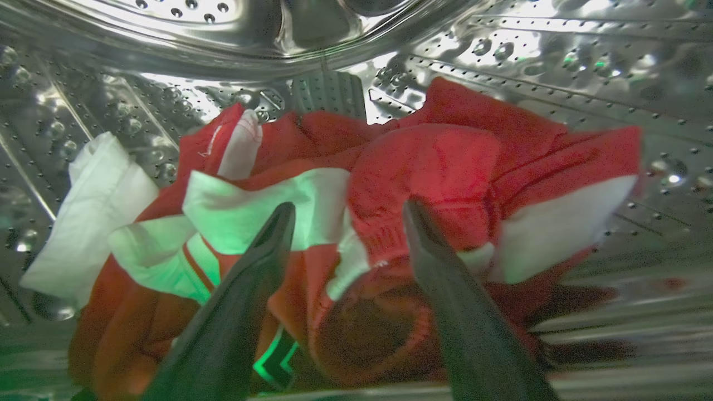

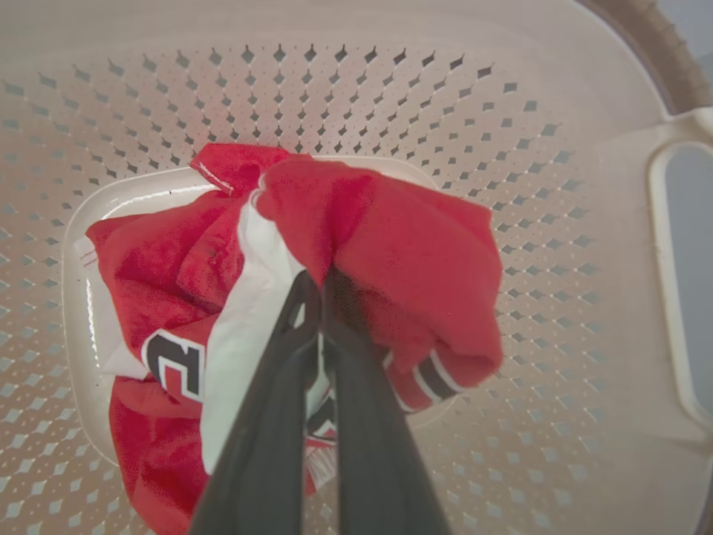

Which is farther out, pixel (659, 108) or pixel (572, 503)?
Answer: Pixel (572, 503).
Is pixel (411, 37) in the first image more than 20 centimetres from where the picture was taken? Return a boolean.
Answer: True
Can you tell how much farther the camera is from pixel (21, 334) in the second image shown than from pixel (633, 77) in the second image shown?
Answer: 2.9 centimetres.
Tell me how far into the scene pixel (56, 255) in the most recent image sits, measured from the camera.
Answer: 18.6 centimetres.
